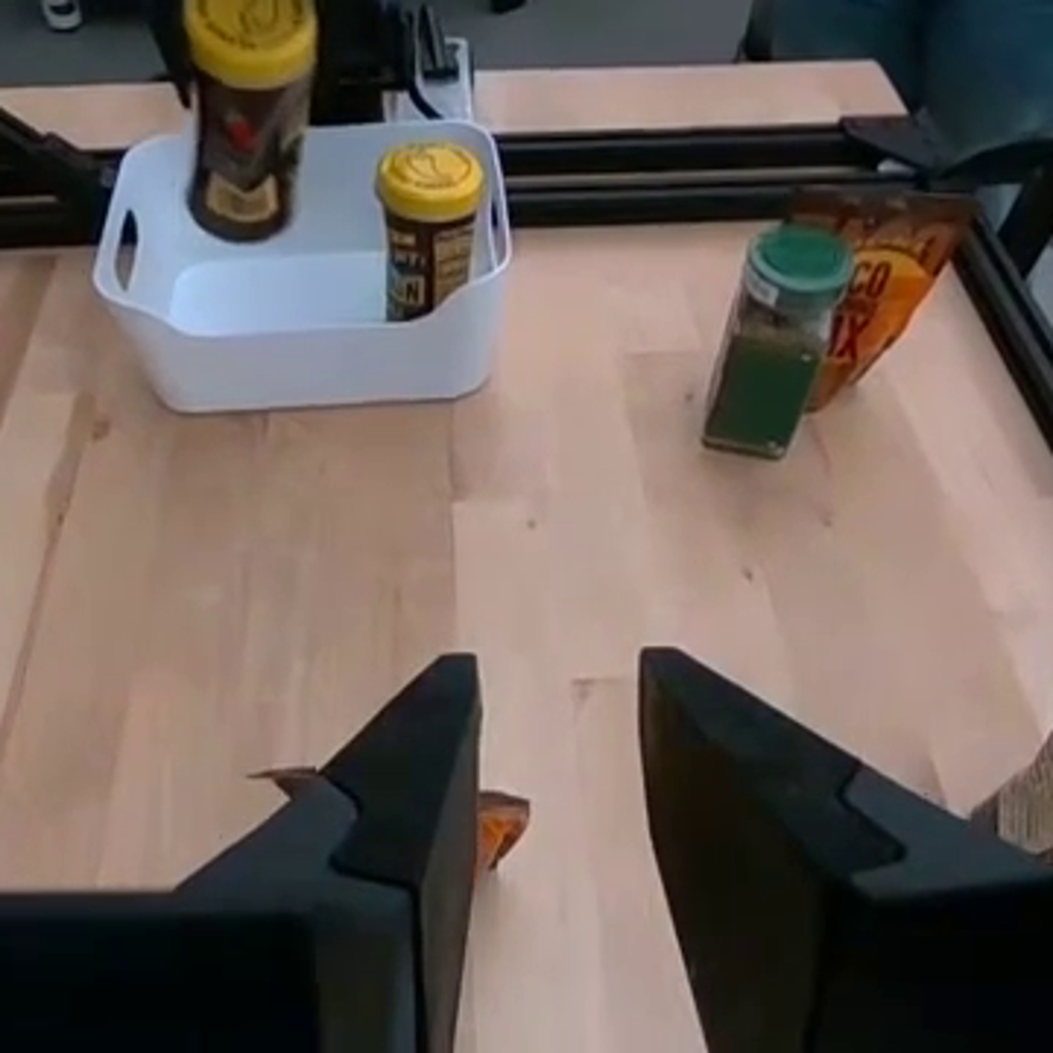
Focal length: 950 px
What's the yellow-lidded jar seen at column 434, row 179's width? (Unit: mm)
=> 41 mm
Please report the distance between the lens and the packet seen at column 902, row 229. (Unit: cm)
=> 41.3 cm
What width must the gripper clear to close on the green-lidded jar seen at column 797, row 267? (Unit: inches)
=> 1.6 in
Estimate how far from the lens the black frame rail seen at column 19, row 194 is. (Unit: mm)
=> 589 mm
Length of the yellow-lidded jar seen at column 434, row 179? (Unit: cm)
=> 7.3 cm
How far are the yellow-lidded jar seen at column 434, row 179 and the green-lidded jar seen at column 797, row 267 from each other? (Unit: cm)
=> 16.4 cm
